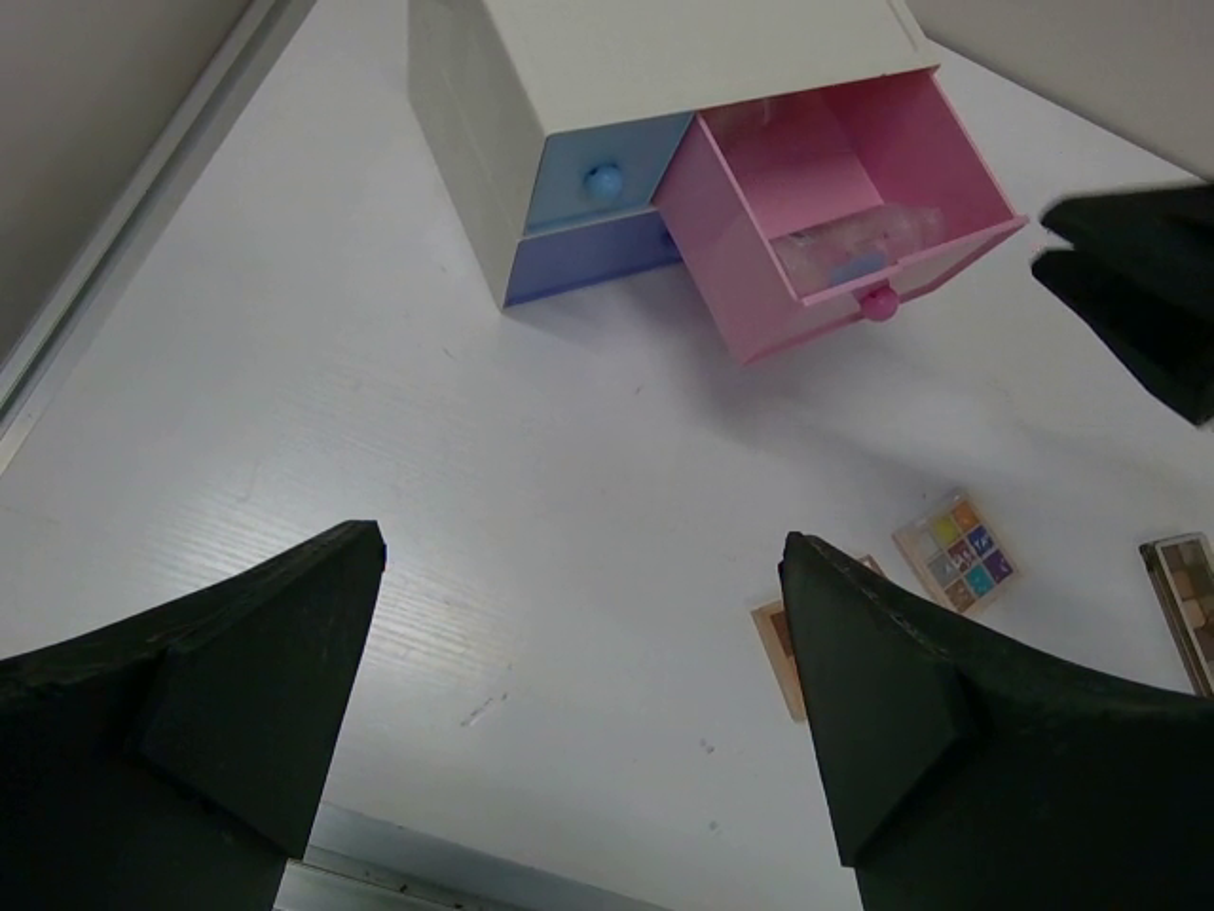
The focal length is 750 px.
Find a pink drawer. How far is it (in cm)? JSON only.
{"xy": [841, 150], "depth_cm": 44.6}
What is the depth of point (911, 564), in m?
0.475
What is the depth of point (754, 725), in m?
0.420
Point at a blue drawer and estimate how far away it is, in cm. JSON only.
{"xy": [554, 264], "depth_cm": 42.7}
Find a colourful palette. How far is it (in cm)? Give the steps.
Pixel: (951, 545)
Edges: (928, 514), (988, 602)
Apparent size = √((988 - 928)² + (602 - 514)²) = 107 px
Physical size ≈ 6.8 cm
Depth = focal length · physical size / apparent size = 750 · 6.8 / 107 = 47.7 cm
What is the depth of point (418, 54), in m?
0.424
